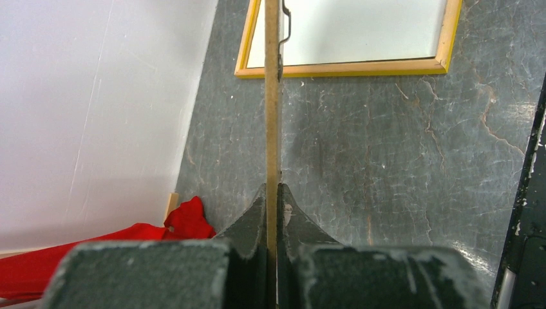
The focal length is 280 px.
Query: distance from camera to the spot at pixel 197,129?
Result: 74.2 centimeters
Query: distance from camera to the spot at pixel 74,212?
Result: 62.3 centimeters
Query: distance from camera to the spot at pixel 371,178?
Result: 43.9 centimeters
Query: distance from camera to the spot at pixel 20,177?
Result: 54.6 centimeters
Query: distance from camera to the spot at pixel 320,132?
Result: 50.9 centimeters
